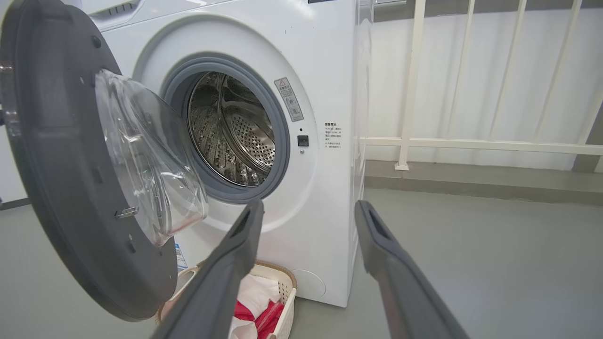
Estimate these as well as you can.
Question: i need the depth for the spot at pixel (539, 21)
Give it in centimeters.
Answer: The depth is 96.5 centimeters.

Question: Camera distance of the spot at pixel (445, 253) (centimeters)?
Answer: Looks like 81.0 centimeters.

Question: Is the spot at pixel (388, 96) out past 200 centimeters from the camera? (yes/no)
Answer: No.

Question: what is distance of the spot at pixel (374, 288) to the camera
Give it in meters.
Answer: Close to 0.697 meters.

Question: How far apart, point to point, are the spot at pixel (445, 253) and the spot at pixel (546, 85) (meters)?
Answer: My estimate is 1.012 meters.

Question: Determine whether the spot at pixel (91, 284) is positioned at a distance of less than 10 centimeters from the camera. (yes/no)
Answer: No.

